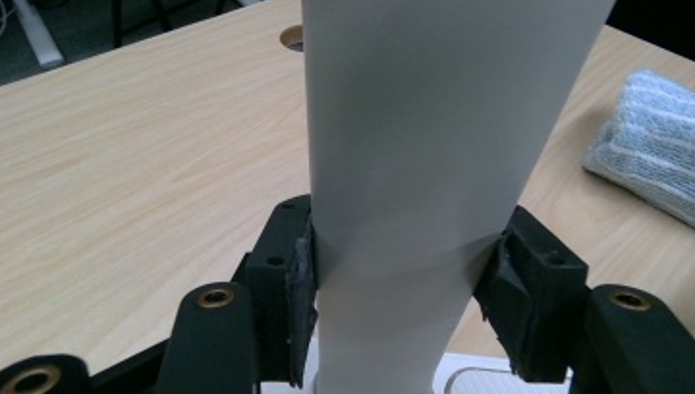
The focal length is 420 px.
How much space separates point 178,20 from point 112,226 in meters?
1.620

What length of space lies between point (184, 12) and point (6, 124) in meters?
1.564

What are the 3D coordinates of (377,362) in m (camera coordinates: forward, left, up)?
(0.113, -0.008, -0.045)

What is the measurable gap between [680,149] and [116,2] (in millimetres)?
1261

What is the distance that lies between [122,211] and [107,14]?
1.794 m

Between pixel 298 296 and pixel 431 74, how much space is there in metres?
0.047

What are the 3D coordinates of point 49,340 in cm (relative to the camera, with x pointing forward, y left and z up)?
(19.5, 13.8, -6.7)

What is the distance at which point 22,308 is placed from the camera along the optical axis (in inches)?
8.09

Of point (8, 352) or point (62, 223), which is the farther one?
point (62, 223)

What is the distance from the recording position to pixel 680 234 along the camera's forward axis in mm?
239

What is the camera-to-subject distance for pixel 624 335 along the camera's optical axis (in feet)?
0.191

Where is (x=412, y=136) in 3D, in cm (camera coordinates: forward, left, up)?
(6.8, -1.1, 1.0)

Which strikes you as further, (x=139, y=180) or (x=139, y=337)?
(x=139, y=180)

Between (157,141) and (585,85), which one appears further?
(585,85)

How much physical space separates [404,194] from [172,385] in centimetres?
4.7

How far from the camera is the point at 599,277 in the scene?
220 millimetres

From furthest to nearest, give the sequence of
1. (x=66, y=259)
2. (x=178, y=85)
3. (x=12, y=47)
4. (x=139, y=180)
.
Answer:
1. (x=12, y=47)
2. (x=178, y=85)
3. (x=139, y=180)
4. (x=66, y=259)

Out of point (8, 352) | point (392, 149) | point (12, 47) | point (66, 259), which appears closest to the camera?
point (392, 149)

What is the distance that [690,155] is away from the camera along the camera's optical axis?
0.728 ft

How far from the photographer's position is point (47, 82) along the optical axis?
1.075 ft

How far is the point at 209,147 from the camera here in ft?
0.923

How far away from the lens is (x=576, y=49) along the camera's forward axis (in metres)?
0.057

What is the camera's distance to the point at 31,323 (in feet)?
0.657
